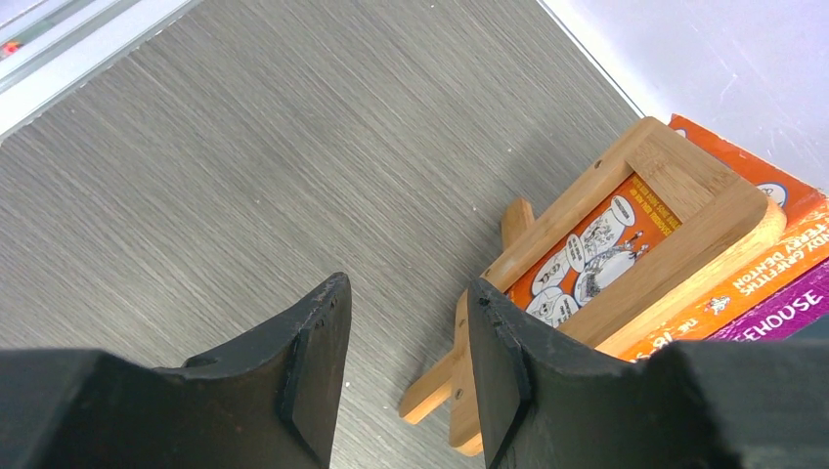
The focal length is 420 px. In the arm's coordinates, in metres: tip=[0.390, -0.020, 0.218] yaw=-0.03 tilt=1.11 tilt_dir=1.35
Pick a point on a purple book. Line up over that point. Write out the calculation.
Purple book: at (796, 307)
Going straight down, the gripper lands at: (319, 306)
Offset right in the image ≈ 0.159 m
Offset up in the image ≈ -0.006 m
Image right, in the arm's axes = (cos(yaw), sin(yaw)) = (cos(-0.03), sin(-0.03)) = (1.000, -0.030)
Image up, in the arm's axes = (-sin(yaw), cos(yaw)) = (0.030, 1.000)
Move = offset right * image right + offset up * image up = 0.159 * (1.000, -0.030) + (-0.006) * (0.030, 1.000) = (0.159, -0.011) m
Goal = tip + move = (0.390, -0.020) + (0.159, -0.011) = (0.549, -0.031) m
Length of the move = sqrt(0.159^2 + (-0.011)^2) = 0.159 m
Lined up before the move (within 0.02 m)? 0.159 >= 0.02, so no
